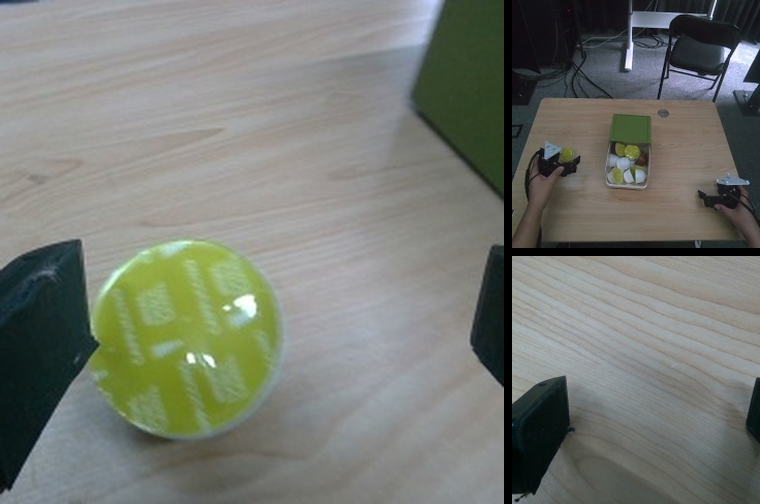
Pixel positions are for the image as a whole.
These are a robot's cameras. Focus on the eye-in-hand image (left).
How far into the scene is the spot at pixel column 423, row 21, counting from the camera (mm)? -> 330
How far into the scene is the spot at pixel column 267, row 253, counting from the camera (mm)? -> 186
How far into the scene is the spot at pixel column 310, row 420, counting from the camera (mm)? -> 143
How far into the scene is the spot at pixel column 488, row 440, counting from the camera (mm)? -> 142
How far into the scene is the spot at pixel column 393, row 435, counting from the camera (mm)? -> 142
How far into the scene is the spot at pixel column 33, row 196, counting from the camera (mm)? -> 201
